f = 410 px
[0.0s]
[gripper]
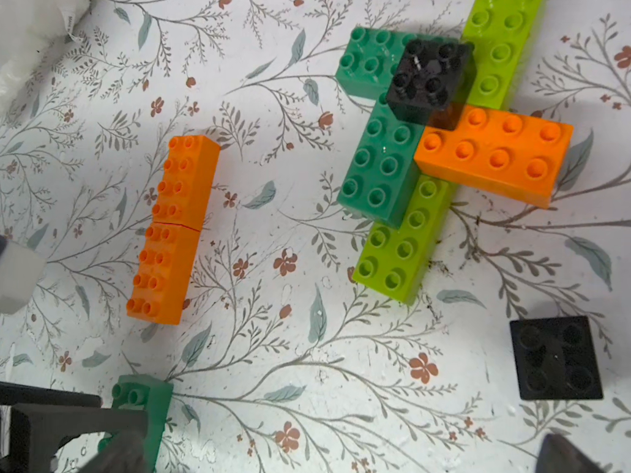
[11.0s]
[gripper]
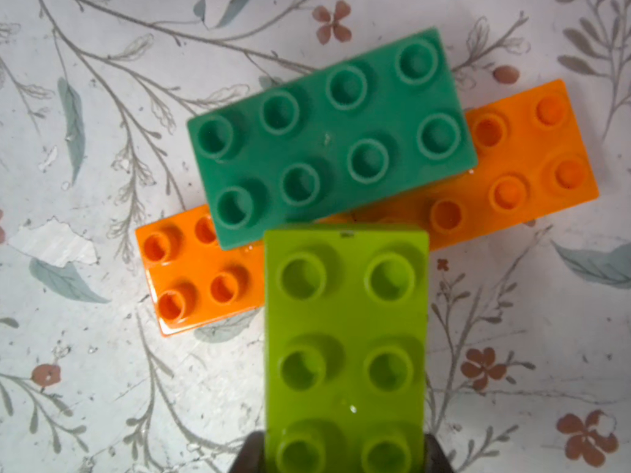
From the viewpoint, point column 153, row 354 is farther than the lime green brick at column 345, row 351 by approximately 2.6 in.
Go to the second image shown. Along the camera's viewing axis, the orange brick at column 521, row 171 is 4.3 in out.
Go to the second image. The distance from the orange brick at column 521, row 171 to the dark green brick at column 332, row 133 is 2.1 in.
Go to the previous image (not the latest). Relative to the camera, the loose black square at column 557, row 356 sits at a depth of 6.7 in.
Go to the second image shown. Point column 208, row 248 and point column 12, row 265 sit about 3.3 in from each other.
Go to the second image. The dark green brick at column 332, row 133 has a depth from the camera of 4.0 in.
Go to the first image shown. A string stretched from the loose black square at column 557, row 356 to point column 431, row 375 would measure 2.5 in.
